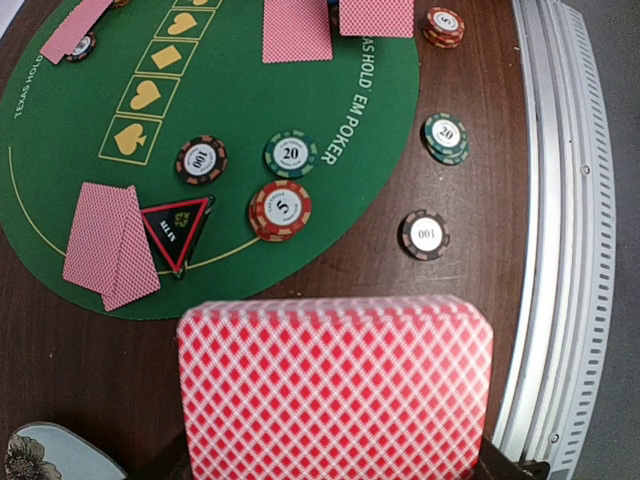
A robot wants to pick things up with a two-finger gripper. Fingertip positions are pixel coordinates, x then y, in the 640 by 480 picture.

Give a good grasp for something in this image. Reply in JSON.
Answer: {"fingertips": [[175, 189], [236, 136]]}

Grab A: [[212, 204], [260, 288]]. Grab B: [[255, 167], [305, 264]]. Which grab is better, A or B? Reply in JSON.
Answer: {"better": "B", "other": "misses"}

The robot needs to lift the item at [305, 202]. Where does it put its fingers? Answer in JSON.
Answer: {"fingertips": [[236, 231], [322, 197]]}

